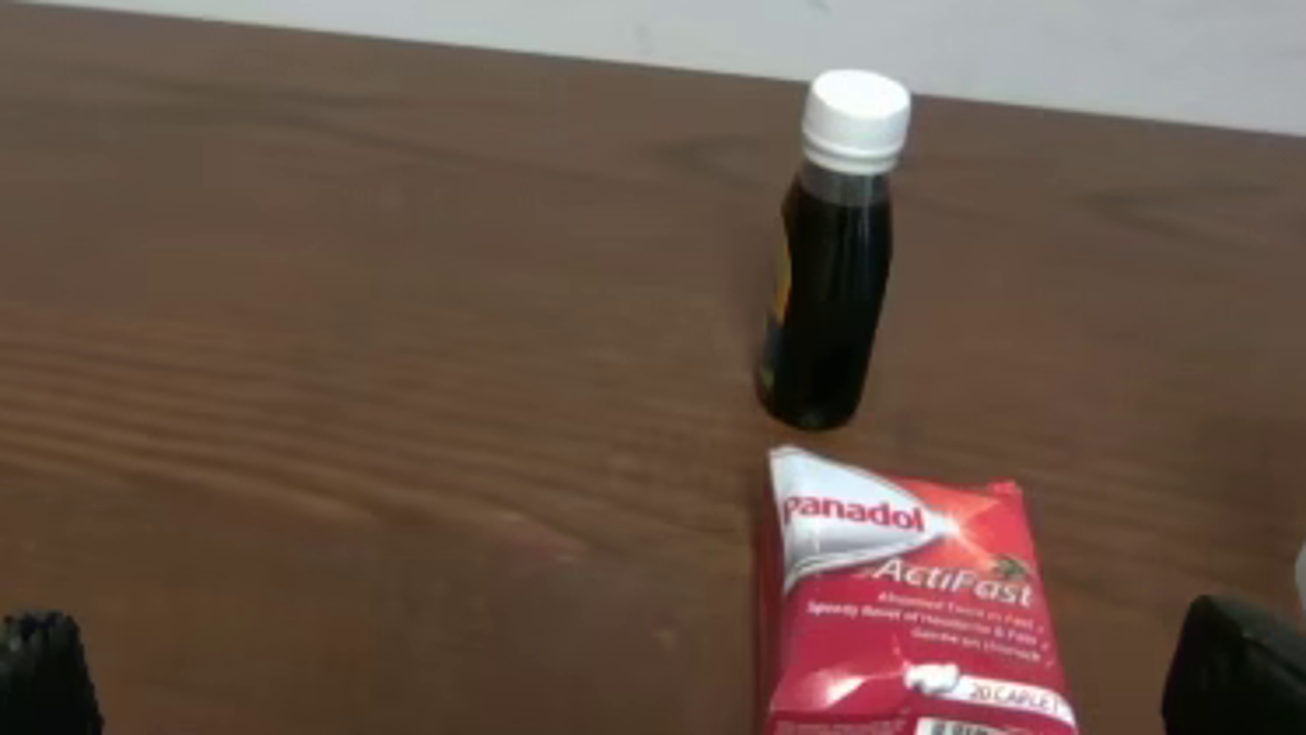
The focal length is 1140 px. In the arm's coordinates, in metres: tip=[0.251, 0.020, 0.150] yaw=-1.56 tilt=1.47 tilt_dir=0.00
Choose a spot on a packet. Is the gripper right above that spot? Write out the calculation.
Packet: pixel (919, 719)
Spot straight below the gripper: below the image
Gap right in the image ≈ 0.080 m
Gap up in the image ≈ 0.095 m
Image right, in the arm's axes = (cos(yaw), sin(yaw)) = (cos(-1.56), sin(-1.56)) = (0.011, -1.000)
Image up, in the arm's axes = (-sin(yaw), cos(yaw)) = (1.000, 0.011)
Move = gap right · image right + gap up · image up = 0.080 · (0.011, -1.000) + 0.095 · (1.000, 0.011) = (0.096, -0.079) m
Goal = tip + move = (0.251, 0.020) + (0.096, -0.079) = (0.347, -0.059) m
Length of the move = √(0.096² + (-0.079)²) = 0.124 m
Lined up (within 0.02 m)? 0.124 ≥ 0.02, so no
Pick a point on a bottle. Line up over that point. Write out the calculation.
Bottle: pixel (824, 313)
Spot straight below the gripper: below the image
Gap right in the image ≈ 0.075 m
Gap up in the image ≈ 0.222 m
Image right, in the arm's axes = (cos(yaw), sin(yaw)) = (cos(-1.56), sin(-1.56)) = (0.011, -1.000)
Image up, in the arm's axes = (-sin(yaw), cos(yaw)) = (1.000, 0.011)
Move = gap right · image right + gap up · image up = 0.075 · (0.011, -1.000) + 0.222 · (1.000, 0.011) = (0.223, -0.073) m
Goal = tip + move = (0.251, 0.020) + (0.223, -0.073) = (0.474, -0.053) m
Length of the move = √(0.223² + (-0.073)²) = 0.235 m
Lined up before moving (within 0.02 m)? 0.235 ≥ 0.02, so no
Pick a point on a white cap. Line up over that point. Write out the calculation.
White cap: pixel (856, 103)
Spot straight below the gripper: below the image
Gap right in the image ≈ 0.075 m
Gap up in the image ≈ 0.231 m
Image right, in the arm's axes = (cos(yaw), sin(yaw)) = (cos(-1.56), sin(-1.56)) = (0.011, -1.000)
Image up, in the arm's axes = (-sin(yaw), cos(yaw)) = (1.000, 0.011)
Move = gap right · image right + gap up · image up = 0.075 · (0.011, -1.000) + 0.231 · (1.000, 0.011) = (0.232, -0.072) m
Goal = tip + move = (0.251, 0.020) + (0.232, -0.072) = (0.483, -0.052) m
Length of the move = √(0.232² + (-0.072)²) = 0.243 m
Lined up before moving (within 0.02 m)? 0.243 ≥ 0.02, so no
